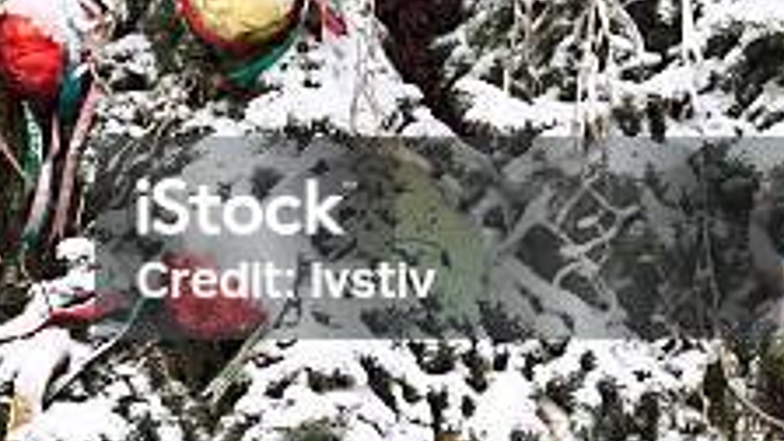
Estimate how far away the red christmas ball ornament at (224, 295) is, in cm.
210.2
